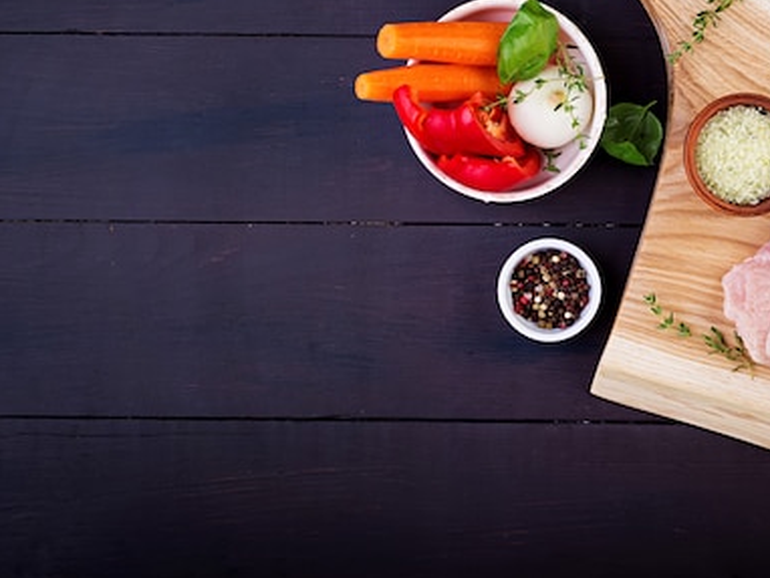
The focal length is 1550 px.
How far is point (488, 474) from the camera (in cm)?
109.0
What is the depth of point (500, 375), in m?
1.086
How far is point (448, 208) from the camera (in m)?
1.085
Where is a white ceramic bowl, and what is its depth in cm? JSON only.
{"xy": [569, 152], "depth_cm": 100.9}
